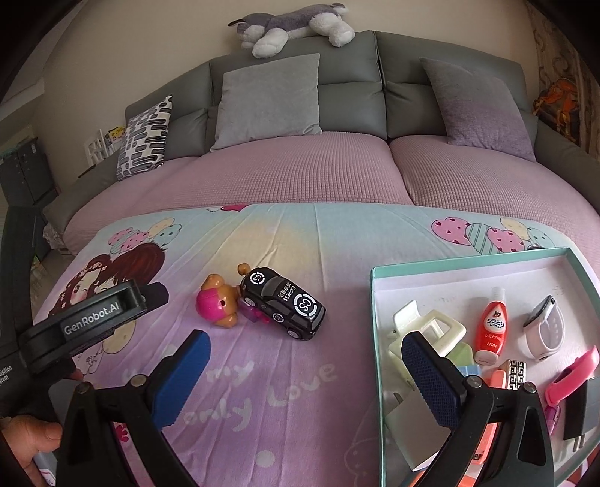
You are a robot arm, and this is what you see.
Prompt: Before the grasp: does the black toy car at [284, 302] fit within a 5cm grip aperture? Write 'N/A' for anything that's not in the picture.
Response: Yes

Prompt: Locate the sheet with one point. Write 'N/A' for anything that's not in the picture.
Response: [319, 244]

